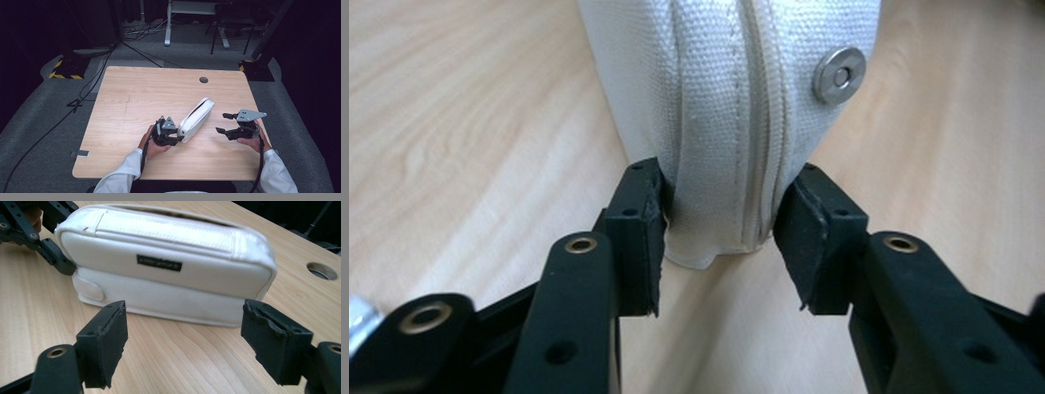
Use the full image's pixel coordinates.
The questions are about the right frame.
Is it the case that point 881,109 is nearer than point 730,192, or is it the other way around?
point 730,192

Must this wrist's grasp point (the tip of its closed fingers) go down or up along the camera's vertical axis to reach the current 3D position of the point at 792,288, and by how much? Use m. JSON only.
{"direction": "down", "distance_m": 0.028}

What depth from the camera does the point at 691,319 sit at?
123 millimetres

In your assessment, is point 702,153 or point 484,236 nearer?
point 702,153

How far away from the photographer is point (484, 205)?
0.450ft

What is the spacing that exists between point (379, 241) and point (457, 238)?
0.03m

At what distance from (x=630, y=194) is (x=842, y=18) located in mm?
58

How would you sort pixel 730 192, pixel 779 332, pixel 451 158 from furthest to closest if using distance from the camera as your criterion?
pixel 451 158
pixel 779 332
pixel 730 192

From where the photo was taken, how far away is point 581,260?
0.07m

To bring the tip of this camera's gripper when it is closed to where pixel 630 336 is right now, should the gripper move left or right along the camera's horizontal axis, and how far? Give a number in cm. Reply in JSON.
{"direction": "left", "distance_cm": 3.2}

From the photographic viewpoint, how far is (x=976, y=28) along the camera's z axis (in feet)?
0.79

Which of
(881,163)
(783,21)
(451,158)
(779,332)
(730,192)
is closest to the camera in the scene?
(783,21)

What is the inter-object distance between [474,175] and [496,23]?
10.1cm

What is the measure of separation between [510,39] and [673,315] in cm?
16.7

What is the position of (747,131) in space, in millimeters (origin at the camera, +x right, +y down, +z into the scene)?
(11, -14, 77)

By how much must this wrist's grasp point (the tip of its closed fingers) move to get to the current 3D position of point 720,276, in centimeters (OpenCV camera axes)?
(-0.1, 2.3, 2.0)

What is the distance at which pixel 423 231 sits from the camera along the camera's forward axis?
12.9 centimetres

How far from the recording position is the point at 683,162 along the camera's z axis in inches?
3.27

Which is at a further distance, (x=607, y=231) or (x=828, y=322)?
(x=828, y=322)

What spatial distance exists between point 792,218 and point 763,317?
52mm

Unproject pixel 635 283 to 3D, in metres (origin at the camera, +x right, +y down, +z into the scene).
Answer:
(-0.013, 0.019, 0.080)

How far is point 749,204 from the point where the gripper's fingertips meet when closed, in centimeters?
2.3

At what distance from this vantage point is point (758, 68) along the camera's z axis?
2.72 inches

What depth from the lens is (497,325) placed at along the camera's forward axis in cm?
6.2

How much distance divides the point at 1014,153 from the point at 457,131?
269 millimetres

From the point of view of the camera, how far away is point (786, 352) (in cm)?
12.1

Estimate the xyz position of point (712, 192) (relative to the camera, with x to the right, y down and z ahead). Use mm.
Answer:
(4, -1, 88)
